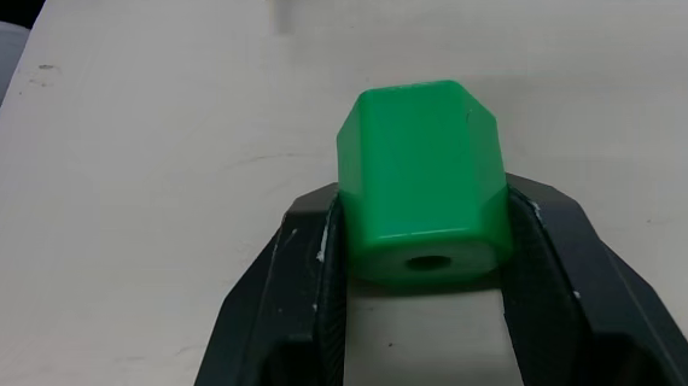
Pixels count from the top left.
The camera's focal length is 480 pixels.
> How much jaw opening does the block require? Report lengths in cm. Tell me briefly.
About 2.9 centimetres.
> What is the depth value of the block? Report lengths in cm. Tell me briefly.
7.6 centimetres, roughly.
